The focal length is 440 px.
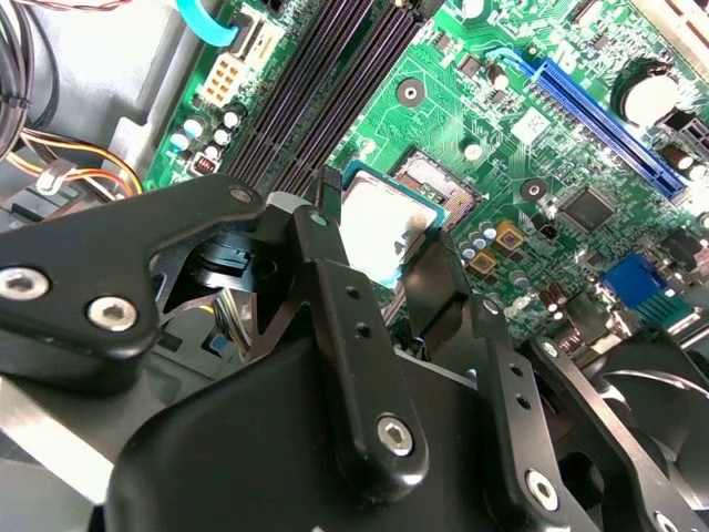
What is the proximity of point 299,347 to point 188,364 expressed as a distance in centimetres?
25.0

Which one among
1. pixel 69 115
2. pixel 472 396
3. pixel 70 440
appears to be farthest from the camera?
pixel 69 115

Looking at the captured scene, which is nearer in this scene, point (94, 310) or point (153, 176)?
point (94, 310)

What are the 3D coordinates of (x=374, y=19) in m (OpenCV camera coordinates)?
(0.008, -0.094, 0.167)

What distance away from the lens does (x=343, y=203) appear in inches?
5.70

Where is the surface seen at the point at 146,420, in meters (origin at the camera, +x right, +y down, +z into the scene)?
(-0.030, 0.023, 0.064)

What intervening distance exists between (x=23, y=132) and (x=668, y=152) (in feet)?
0.910

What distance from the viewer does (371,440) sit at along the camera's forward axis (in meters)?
0.061

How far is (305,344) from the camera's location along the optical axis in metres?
0.081

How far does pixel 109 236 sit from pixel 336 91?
131 millimetres

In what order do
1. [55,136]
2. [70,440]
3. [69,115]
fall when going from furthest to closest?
[69,115] > [55,136] > [70,440]

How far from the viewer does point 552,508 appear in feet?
0.222

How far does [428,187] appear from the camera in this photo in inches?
8.14

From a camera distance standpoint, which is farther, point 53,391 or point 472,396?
point 472,396

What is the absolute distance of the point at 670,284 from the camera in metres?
0.211

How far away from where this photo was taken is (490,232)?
0.696 feet

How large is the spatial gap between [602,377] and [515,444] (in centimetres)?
15.0

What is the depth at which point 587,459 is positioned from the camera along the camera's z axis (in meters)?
0.102

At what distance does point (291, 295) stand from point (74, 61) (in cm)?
18.2

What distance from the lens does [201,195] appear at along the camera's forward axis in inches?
3.83

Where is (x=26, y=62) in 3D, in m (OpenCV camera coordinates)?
(-0.119, -0.073, 0.157)

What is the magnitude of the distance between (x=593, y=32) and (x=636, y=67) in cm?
2.4

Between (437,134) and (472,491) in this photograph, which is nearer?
(472,491)
